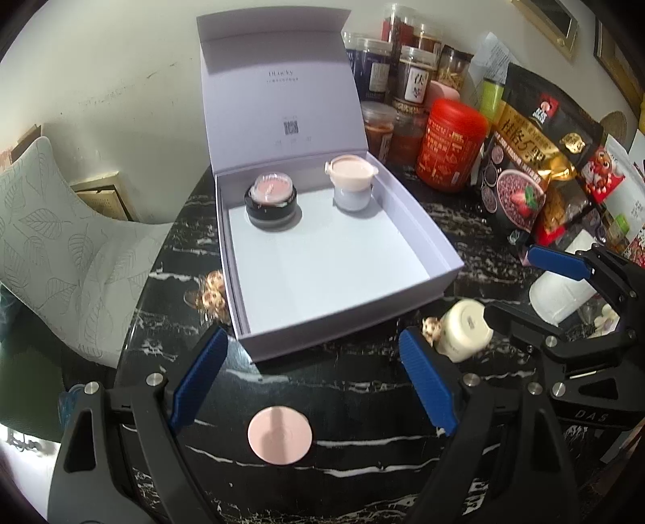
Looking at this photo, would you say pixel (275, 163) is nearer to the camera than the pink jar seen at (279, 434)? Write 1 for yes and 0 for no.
0
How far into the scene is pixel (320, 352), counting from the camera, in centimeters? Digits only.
21.8
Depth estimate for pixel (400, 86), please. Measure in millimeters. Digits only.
316
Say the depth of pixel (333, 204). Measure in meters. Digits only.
0.339
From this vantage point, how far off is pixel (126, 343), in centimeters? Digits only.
20.3
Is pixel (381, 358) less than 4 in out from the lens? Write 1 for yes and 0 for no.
0
